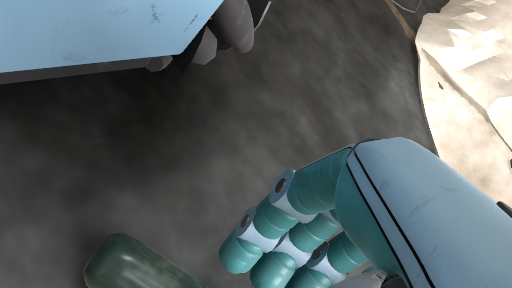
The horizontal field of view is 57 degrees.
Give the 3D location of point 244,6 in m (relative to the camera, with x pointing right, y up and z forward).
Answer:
(-0.005, 0.060, 0.208)

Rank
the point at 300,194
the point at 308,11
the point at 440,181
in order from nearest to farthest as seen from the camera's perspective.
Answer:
the point at 440,181 → the point at 300,194 → the point at 308,11

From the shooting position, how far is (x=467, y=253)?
0.085 m

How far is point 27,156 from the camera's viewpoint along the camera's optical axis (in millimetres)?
193

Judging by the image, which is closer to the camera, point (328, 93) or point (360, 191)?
point (360, 191)

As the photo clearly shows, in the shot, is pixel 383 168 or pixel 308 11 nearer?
pixel 383 168

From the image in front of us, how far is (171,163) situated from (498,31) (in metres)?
0.475

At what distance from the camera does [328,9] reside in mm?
406

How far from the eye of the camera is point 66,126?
0.209 meters

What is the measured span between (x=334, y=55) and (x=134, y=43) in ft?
0.783

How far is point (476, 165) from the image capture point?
0.430 m

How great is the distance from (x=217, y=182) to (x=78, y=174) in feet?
0.231

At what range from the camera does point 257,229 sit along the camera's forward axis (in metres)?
0.189

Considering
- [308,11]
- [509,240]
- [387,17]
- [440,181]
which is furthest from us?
[387,17]

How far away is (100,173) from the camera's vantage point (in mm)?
208

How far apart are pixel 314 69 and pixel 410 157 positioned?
0.766 ft

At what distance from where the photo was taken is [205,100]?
0.878ft

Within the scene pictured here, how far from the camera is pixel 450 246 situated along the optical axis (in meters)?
0.089

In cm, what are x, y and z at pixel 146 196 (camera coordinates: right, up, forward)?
(-5.0, -2.4, 21.6)

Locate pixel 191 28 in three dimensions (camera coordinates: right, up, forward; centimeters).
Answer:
(-2.4, 4.2, 17.5)

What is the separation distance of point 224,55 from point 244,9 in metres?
0.089

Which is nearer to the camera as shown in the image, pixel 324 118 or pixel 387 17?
pixel 324 118

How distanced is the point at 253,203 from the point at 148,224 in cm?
6.3
